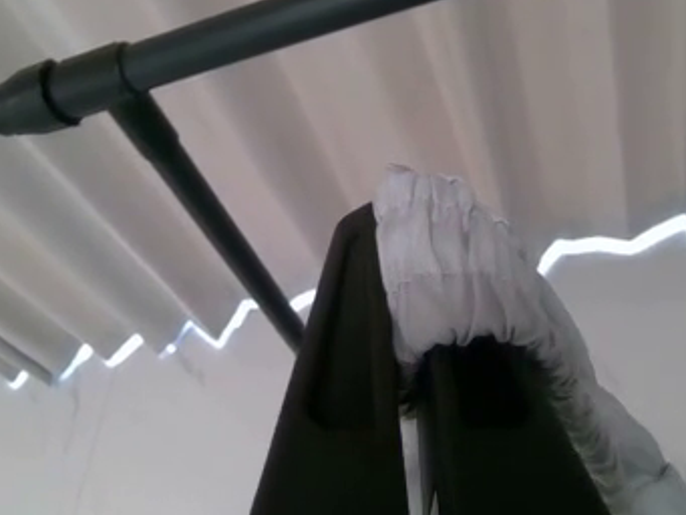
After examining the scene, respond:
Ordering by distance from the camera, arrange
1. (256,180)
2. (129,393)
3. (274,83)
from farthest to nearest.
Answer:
(129,393) > (256,180) > (274,83)

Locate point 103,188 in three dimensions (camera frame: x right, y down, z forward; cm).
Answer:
(-49.9, -14.6, 135.7)

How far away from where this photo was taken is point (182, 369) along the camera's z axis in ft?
5.515

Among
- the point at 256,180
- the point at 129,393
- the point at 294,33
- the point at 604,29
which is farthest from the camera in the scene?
the point at 129,393

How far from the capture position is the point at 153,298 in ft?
5.346

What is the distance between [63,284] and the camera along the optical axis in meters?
1.578

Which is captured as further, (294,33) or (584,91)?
(584,91)

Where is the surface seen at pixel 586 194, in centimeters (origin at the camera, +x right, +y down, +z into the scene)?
(51.1, -13.3, 136.2)

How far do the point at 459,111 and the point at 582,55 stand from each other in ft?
0.732

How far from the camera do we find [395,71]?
3.695ft

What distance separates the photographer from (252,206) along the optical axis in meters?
1.370

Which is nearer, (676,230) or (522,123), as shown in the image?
(522,123)

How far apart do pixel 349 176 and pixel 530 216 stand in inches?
15.57

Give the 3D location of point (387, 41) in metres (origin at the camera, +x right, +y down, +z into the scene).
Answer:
(0.076, -0.361, 1.079)

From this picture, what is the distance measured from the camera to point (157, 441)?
158.3 cm

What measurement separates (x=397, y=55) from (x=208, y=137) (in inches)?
15.13

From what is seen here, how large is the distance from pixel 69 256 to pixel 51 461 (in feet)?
1.846

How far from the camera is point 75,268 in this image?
4.974ft

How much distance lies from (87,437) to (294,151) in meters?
0.948

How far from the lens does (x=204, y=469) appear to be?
1495 mm

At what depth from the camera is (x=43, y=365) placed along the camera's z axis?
180.1 cm

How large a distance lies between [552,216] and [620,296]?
0.222 metres

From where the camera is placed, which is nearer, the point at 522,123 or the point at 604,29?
the point at 604,29
